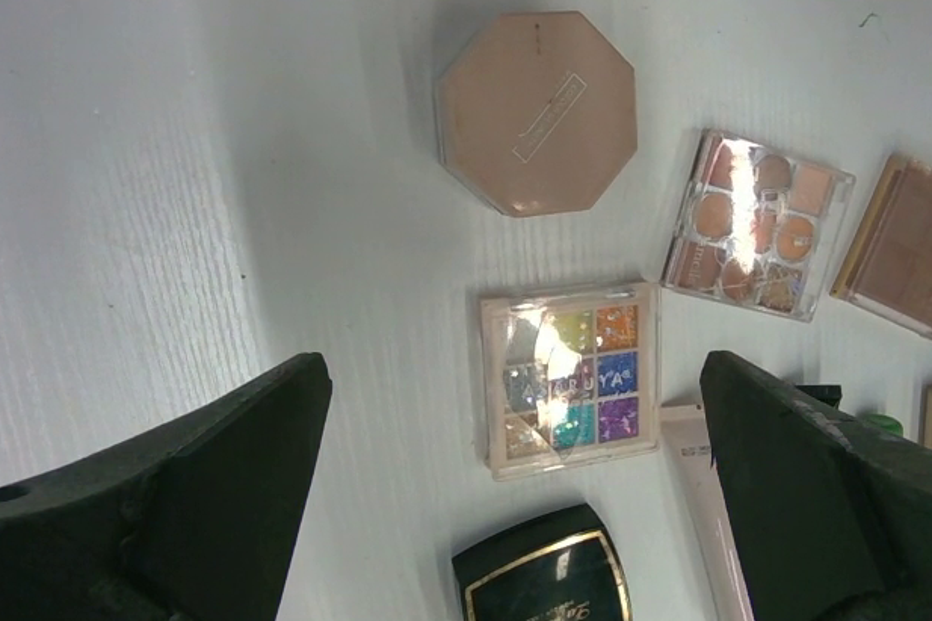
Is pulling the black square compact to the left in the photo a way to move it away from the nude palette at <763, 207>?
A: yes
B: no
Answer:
A
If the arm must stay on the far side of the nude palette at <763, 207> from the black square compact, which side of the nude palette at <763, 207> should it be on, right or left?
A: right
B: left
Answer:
A
